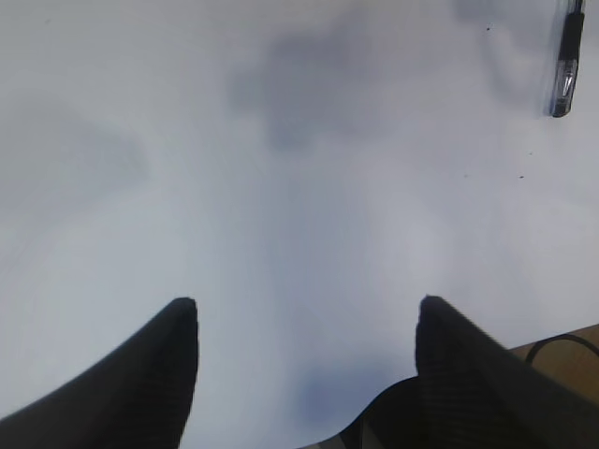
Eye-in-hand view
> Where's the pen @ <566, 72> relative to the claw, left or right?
Right
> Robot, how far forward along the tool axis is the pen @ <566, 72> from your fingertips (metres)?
0.220 m
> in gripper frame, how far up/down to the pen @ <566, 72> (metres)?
Up 0.047 m
